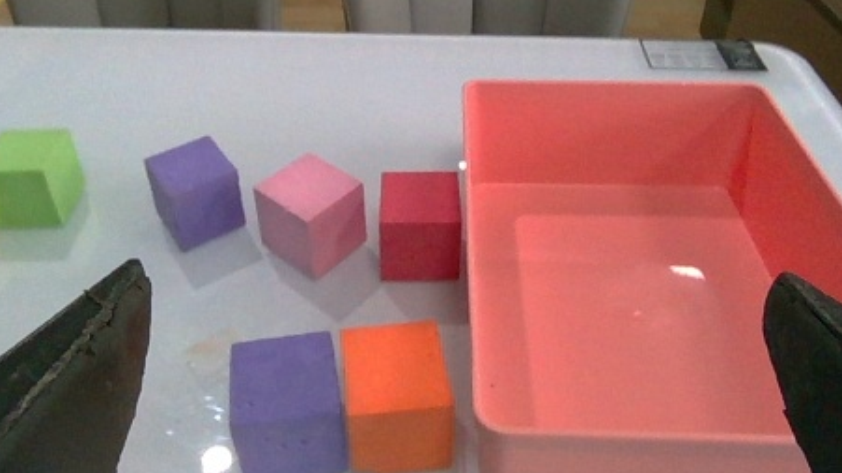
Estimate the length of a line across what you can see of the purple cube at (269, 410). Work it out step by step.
Real size ≈ 6.1 cm
Edge pixels: (230, 416), (341, 401)
Size in the image = √((341 - 230)² + (416 - 401)²) = 112 px
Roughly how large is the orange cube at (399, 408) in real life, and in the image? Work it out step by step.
Real size ≈ 8.4 cm
Edge pixels: (392, 324), (405, 471)
Size in the image = √((405 - 392)² + (471 - 324)²) = 148 px
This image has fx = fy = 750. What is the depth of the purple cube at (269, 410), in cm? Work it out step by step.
Depth = focal length · real size / size in the image = 750 · 6.1 / 112 = 40.8 cm
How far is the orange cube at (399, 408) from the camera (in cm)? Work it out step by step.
Depth = focal length · real size / size in the image = 750 · 8.4 / 148 = 42.6 cm
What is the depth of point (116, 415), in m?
0.09
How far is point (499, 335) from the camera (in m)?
0.52
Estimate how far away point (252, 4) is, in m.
1.14
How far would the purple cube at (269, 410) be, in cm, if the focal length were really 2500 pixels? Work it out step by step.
Depth = focal length · real size / size in the image = 2500 · 6.1 / 112 = 136.2 cm
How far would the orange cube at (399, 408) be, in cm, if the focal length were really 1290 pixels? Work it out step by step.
Depth = focal length · real size / size in the image = 1290 · 8.4 / 148 = 73.2 cm
